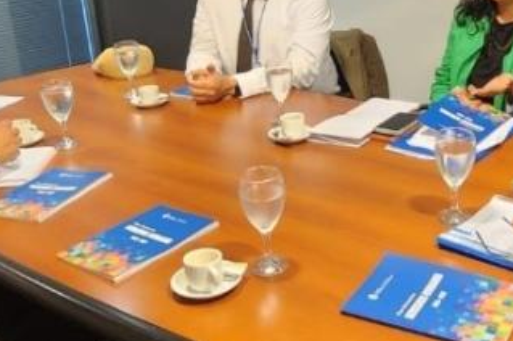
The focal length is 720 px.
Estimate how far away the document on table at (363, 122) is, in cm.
196.3
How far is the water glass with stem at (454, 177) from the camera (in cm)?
133.6
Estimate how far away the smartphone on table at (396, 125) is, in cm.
193.2
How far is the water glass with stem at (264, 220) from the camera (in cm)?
122.2
